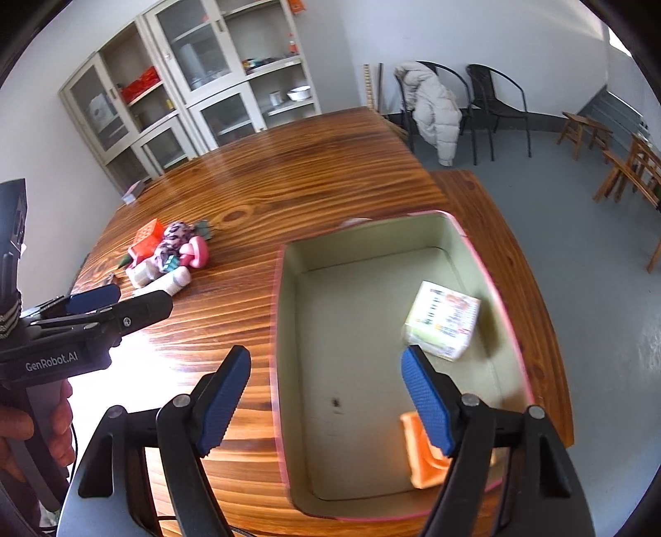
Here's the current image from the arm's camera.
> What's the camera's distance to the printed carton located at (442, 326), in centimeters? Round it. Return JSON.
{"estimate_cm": 18}
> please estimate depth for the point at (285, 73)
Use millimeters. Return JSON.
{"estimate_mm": 1350}
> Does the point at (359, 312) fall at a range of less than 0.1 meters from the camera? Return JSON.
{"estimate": false}
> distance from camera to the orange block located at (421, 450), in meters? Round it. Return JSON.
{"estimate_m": 0.12}
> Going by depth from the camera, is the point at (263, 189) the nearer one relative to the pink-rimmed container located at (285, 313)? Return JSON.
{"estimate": false}
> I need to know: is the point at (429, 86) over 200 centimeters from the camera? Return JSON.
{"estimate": false}
